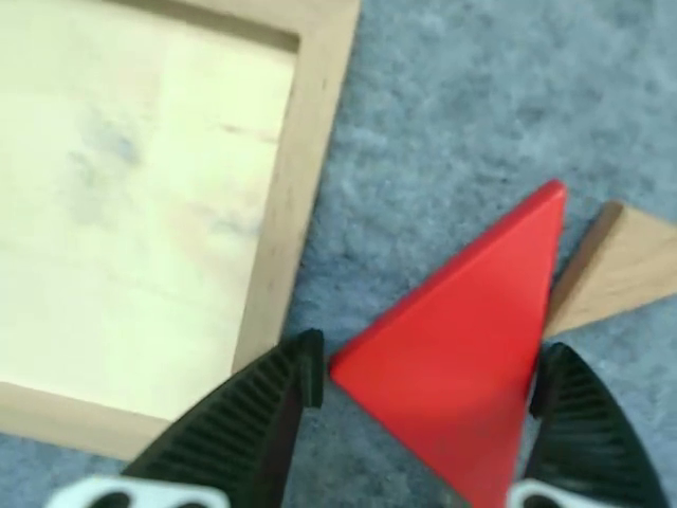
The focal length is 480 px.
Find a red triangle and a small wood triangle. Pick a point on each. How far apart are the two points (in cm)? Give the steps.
Red triangle: at (440, 369), depth ≈ 11.3 cm
Small wood triangle: at (621, 270), depth ≈ 10.1 cm
Offset in the image plane ≈ 4.3 cm
Depth offset = 11.3 − 10.1 = 1.2 cm
Straight-line distance = √(offset in the image plane² + depth offset²) = √(4.3² + 1.2²) = 4.5 cm
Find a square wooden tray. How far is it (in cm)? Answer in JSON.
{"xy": [167, 124], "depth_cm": 10.2}
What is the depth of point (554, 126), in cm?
10.1
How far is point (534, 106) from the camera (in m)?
0.100
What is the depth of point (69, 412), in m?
0.123
